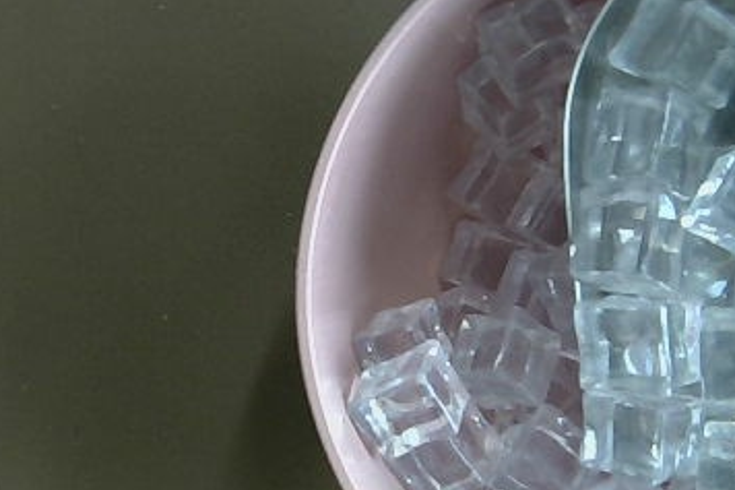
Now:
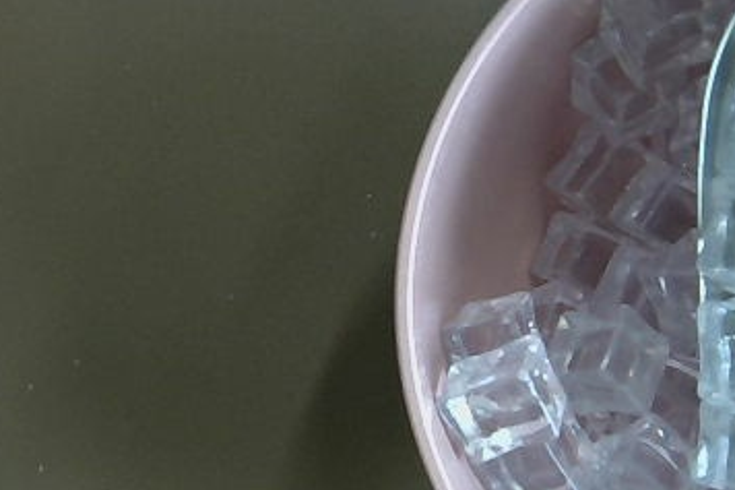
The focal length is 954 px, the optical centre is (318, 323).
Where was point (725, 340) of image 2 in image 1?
[603, 335]
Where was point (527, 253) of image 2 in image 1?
[435, 260]
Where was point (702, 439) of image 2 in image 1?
[588, 426]
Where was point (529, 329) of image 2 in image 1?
[435, 333]
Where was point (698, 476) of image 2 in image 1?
[587, 460]
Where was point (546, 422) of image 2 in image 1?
[446, 420]
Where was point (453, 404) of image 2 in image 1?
[366, 407]
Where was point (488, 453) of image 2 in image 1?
[399, 450]
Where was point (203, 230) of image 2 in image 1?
[135, 255]
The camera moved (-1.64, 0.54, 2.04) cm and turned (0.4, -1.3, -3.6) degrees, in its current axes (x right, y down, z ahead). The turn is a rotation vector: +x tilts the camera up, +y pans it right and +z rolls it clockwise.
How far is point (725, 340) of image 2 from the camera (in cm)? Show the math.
Same point in image 1: (603, 335)
Lens distortion: small
With the camera's turn undone = (603, 335) rotated by (-0.4, 1.3, 3.6) degrees = (625, 360)
Disparity in x = 625 - 725 = -100 px
Pixels from centre = 625 - 318 = 307 px
Depth = (focal length * move right - pixels from centre * move ahead) / disparity = (954 * (-1.64) - 307 * 2.04) / (-100) = (-1564.56 - 626.28) / (-100) = -2190.84 / (-100) = 21.9 cm
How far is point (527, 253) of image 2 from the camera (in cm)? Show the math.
Same point in image 1: (435, 260)
Lens distortion: small
With the camera's turn undone = (435, 260) rotated by (-0.4, 1.3, 3.6) degrees = (461, 275)
Disparity in x = 461 - 527 = -66 px
Pixels from centre = 461 - 318 = 143 px
Depth = (focal length * move right - pixels from centre * move ahead) / disparity = (954 * (-1.64) - 143 * 2.04) / (-66) = (-1564.56 - 291.72) / (-66) = -1856.28 / (-66) = 28.1 cm
